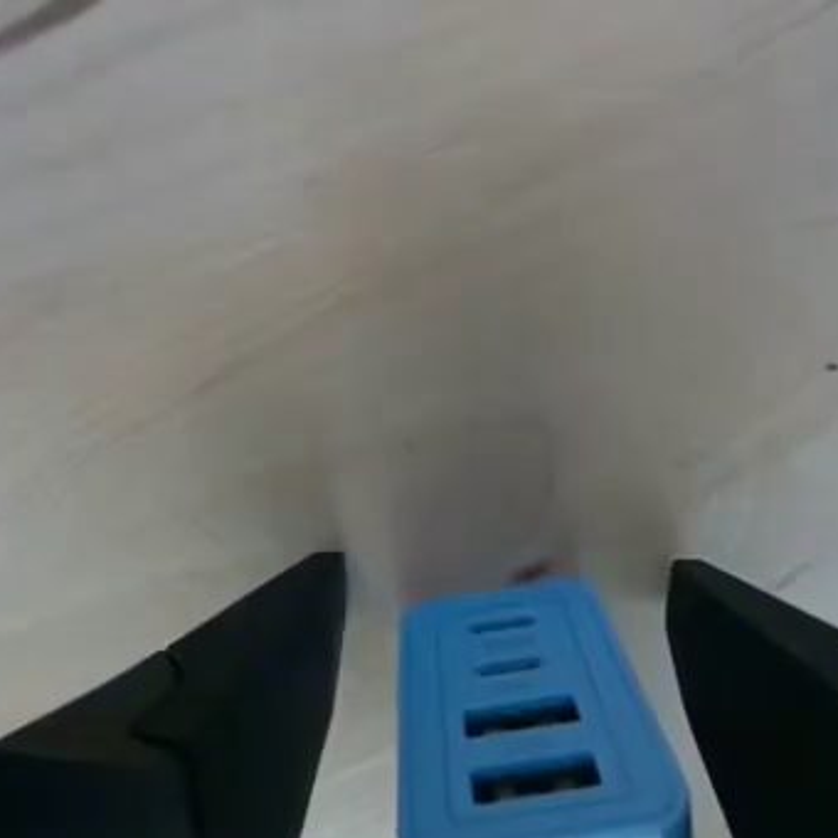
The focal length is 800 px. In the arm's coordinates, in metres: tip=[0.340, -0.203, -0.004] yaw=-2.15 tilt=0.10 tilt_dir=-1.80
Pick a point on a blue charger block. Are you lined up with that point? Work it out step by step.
Blue charger block: at (545, 799)
Spot straight below the gripper: (502, 591)
Offset right in the picture ≈ -0.004 m
Offset up in the picture ≈ 0.004 m
Picture right, in the arm's axes = (cos(yaw), sin(yaw)) = (cos(-2.15), sin(-2.15)) = (-0.547, -0.837)
Picture up, in the arm's axes = (-sin(yaw), cos(yaw)) = (0.837, -0.547)
Move = offset right · picture right + offset up · picture up = -0.004 · (-0.547, -0.837) + 0.004 · (0.837, -0.547) = (0.006, 0.001) m
Target = tip + move = (0.340, -0.203) + (0.006, 0.001) = (0.346, -0.202) m
Distance to move = √(0.006² + 0.001²) = 0.006 m
Lined up (within 0.02 m)? 0.006 < 0.02, so yes
